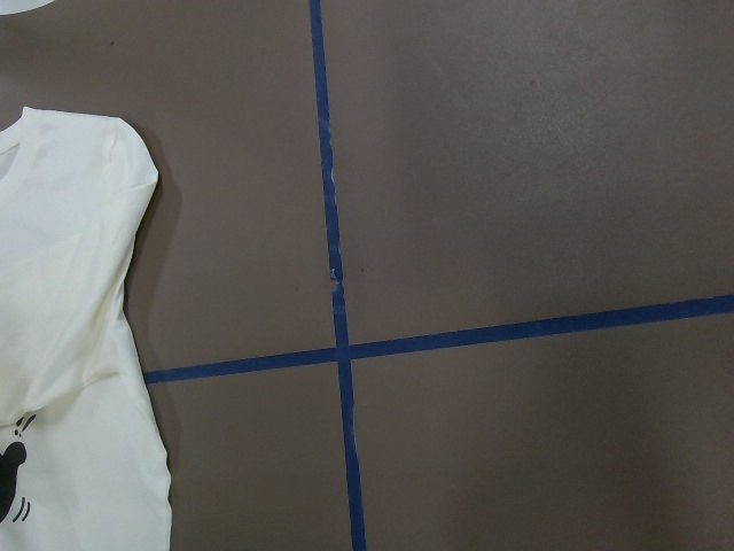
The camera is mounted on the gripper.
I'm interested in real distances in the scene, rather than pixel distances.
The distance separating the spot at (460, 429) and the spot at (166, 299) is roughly 26.2 centimetres.
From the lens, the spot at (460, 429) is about 34.7 centimetres away.
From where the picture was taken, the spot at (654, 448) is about 30.8 centimetres away.
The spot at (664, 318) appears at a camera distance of 31.7 centimetres.
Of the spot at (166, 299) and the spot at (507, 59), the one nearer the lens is the spot at (507, 59).
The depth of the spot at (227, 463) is 40.1 centimetres.
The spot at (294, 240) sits 41.2 centimetres from the camera.
